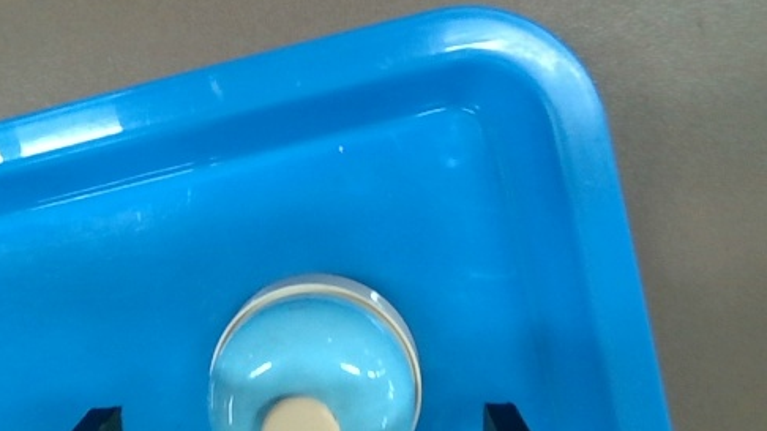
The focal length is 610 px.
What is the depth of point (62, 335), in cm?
19.6
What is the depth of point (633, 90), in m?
0.181
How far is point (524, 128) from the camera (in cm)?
16.5
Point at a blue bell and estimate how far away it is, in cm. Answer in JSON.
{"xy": [313, 409], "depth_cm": 15.0}
